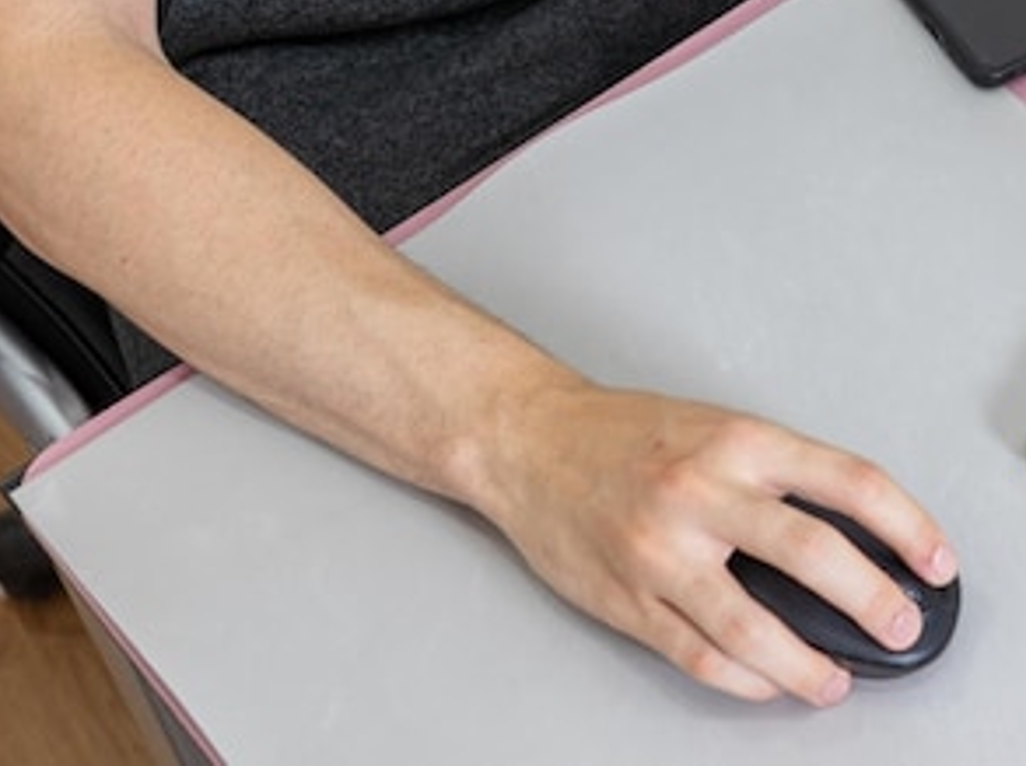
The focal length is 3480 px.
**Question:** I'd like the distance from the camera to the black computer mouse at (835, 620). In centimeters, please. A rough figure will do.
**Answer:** Around 122 cm.

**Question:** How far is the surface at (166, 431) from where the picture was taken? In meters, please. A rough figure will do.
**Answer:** Around 1.32 m.

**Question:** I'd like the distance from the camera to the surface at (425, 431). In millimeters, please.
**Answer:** Around 1285 mm.

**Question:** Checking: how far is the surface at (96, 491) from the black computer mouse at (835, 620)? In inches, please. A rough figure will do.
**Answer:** Around 11 in.

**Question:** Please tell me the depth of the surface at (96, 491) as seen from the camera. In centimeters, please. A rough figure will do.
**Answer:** Around 129 cm.

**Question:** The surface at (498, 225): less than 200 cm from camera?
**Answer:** Yes.

